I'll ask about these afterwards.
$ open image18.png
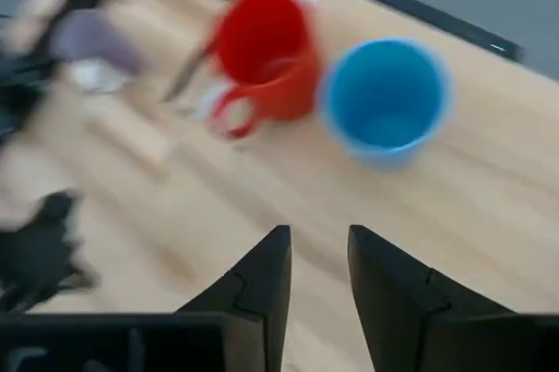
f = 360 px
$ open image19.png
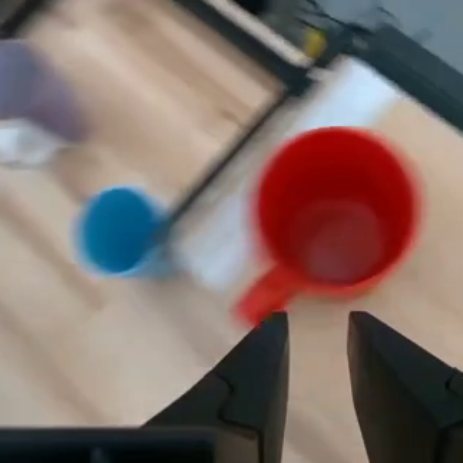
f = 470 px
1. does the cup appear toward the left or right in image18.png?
right
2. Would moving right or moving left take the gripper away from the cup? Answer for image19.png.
right
